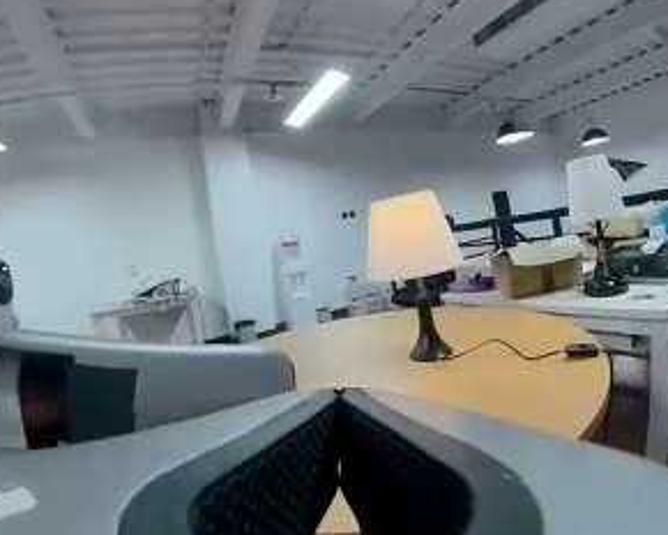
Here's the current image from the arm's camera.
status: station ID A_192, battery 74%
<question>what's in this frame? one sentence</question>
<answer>A wrist or gripper camera view of a white-walled workshop, with dark gripper fingers in front, a lamp on a wooden table, and a cluttered desk with a second lamp and a cardboard box behind.</answer>
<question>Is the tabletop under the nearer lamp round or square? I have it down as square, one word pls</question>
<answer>Round.</answer>
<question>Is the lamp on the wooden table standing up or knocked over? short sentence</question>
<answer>It's standing upright.</answer>
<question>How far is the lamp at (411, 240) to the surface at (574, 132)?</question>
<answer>5.98 m</answer>
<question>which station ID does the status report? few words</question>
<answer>Station ID A_192.</answer>
